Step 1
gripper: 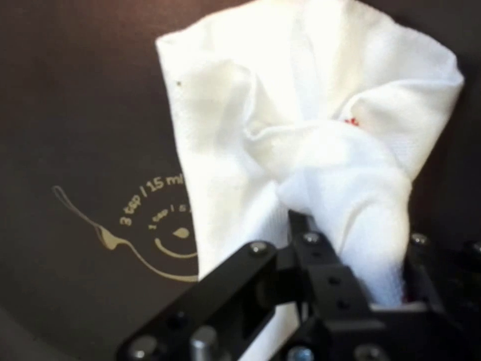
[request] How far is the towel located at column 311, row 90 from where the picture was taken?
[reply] Depth: 14.8 cm.
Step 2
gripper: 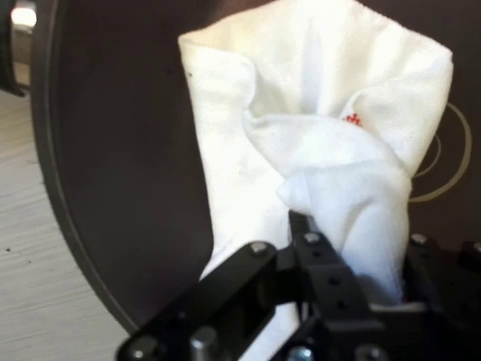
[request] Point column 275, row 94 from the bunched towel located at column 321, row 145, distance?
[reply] Estimated: 3.1 cm.
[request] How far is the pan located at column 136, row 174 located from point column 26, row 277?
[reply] 13.5 cm or so.
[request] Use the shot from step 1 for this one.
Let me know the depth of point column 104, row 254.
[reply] Close to 20.3 cm.
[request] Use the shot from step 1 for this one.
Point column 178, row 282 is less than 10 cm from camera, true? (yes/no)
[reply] no
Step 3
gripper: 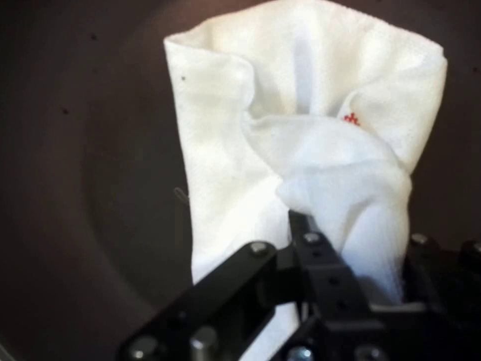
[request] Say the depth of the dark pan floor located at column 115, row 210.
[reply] Depth: 22.5 cm.
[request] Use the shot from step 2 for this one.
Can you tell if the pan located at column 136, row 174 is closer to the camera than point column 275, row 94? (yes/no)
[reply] no
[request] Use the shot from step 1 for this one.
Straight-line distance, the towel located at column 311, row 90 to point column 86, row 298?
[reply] About 16.9 cm, straight-line.
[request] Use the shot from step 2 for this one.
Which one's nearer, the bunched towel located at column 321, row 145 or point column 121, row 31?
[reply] The bunched towel located at column 321, row 145 is in front.
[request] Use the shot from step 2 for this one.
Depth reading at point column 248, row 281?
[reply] Maybe 10.7 cm.
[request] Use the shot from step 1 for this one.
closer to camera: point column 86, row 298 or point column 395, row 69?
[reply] Point column 395, row 69 is nearer.
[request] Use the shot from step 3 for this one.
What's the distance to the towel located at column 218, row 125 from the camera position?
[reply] 16.1 cm.
